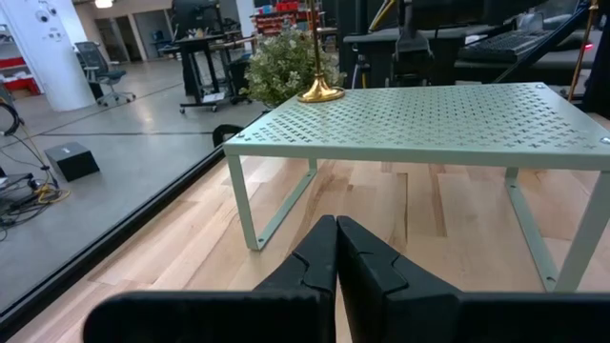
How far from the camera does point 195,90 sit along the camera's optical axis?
10.749 feet

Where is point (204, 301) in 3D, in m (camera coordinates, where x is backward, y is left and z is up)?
(-0.035, 0.012, -0.015)

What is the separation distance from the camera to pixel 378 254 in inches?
2.93

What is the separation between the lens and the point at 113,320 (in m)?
0.035

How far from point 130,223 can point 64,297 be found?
0.415 feet

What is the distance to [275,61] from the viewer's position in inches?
24.52

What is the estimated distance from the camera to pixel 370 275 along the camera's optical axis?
6.6 cm

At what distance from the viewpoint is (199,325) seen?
0.036 meters

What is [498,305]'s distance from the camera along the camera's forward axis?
1.38 inches

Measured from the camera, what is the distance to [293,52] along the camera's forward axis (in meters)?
0.608

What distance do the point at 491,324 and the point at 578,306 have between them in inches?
0.40

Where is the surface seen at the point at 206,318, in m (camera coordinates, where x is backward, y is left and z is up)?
(-0.035, 0.012, -0.016)

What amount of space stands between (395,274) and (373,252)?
12 mm

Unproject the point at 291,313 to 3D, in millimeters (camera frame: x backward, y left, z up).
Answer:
(-35, 2, -16)

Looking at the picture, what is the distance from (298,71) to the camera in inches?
23.94

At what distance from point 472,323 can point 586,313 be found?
0.013 m
